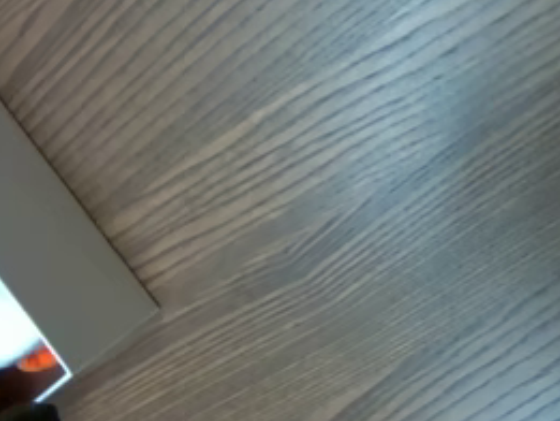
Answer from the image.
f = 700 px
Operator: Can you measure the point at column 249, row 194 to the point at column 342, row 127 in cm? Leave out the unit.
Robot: 6.6
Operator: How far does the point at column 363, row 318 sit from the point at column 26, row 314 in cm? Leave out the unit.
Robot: 17.4
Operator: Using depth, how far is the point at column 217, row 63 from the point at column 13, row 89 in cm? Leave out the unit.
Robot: 12.8
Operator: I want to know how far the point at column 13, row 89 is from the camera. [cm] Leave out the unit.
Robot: 43.3
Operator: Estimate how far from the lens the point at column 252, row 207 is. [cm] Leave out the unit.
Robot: 40.4
